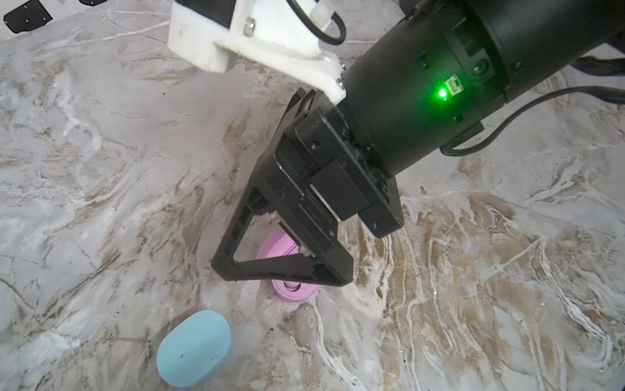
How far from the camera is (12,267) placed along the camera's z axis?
0.238m

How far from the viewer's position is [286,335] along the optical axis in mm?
247

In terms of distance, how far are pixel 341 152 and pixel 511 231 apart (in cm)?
27.2

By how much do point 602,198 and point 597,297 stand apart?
109 millimetres

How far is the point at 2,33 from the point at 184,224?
16.25 inches

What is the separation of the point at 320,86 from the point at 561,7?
3.33 inches

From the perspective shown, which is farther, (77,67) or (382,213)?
(77,67)

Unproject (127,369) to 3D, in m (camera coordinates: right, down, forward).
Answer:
(-0.147, 0.128, 0.212)

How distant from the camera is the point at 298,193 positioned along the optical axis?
132 mm

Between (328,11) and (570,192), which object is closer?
(328,11)

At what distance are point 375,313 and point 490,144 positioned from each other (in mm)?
235

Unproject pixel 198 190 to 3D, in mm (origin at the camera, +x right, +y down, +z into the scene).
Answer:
(-119, -4, 311)

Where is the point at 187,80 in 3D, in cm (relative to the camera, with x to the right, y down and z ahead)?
(-16.0, -13.3, 39.6)

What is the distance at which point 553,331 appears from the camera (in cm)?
28.7

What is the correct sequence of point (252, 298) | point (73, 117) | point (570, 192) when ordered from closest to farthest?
point (252, 298)
point (73, 117)
point (570, 192)

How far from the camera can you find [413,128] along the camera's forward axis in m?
0.154

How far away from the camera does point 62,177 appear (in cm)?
29.6

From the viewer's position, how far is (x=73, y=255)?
0.833 feet

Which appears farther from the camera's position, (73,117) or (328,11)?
(73,117)

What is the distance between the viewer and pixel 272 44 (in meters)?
0.158

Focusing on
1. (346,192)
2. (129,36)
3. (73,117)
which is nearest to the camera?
(346,192)

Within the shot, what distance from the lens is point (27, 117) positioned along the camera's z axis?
0.332 meters

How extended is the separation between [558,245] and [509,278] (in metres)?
0.065
